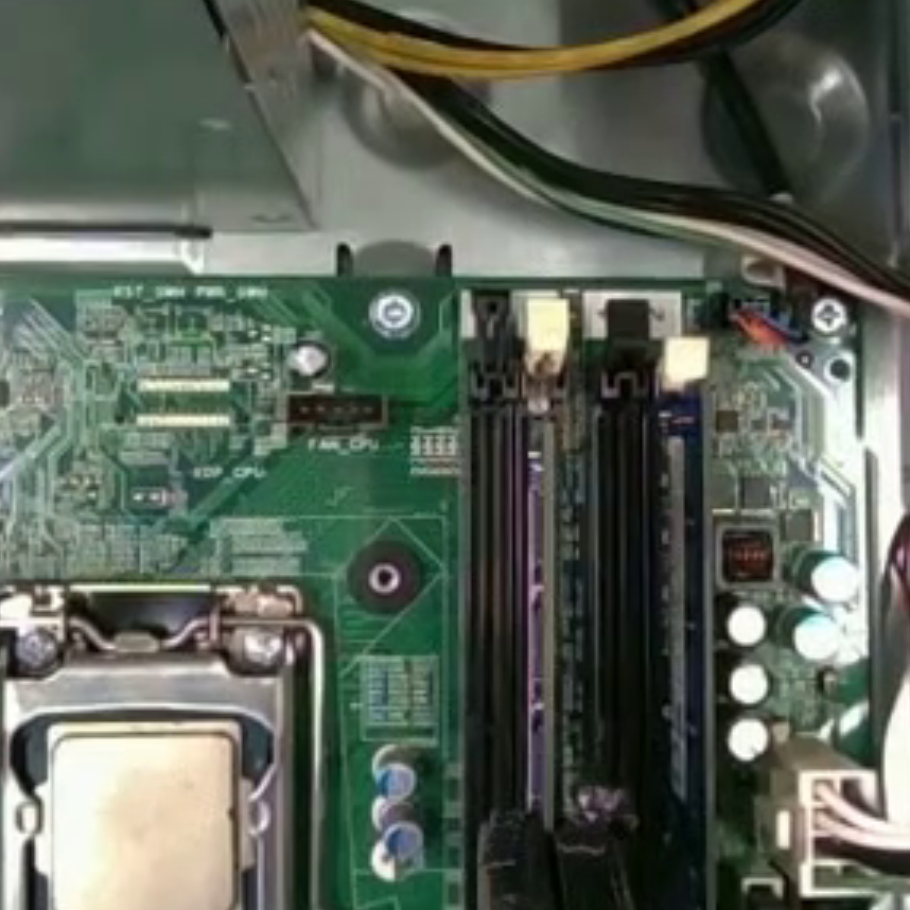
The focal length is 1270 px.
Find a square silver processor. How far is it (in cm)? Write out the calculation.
Pixel: (141, 851)
Edge pixels: (45, 829), (239, 825)
Span in the image = sqrt((239 - 45)^2 + (829 - 825)^2) = 194 px
True span: about 3.0 cm
Distance = focal length * true span / span in the image = 1270 * 3.0 / 194 = 19.6 cm
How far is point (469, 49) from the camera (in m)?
0.19
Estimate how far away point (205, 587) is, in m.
0.20
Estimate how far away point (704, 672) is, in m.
0.20
